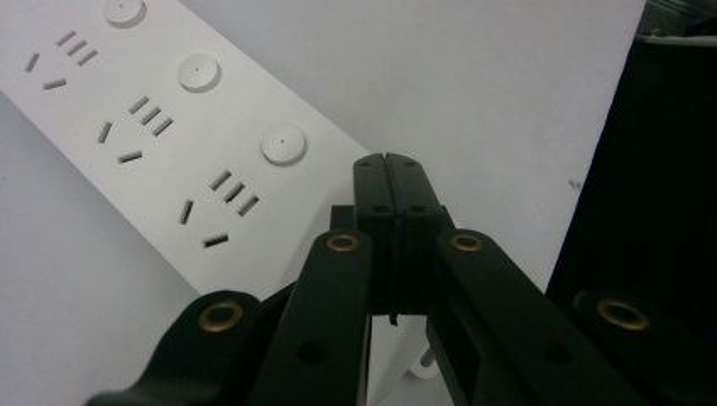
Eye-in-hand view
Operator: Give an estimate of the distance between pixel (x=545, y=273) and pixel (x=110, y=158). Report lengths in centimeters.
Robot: 16.1 centimeters
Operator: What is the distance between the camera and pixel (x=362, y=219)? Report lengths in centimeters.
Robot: 8.3 centimeters
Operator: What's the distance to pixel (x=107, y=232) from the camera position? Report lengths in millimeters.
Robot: 144 millimeters
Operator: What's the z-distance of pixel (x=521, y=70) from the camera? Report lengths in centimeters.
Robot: 16.6 centimeters
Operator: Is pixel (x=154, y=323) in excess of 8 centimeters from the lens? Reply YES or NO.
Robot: YES
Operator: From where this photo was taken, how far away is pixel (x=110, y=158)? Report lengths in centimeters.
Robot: 12.1 centimeters
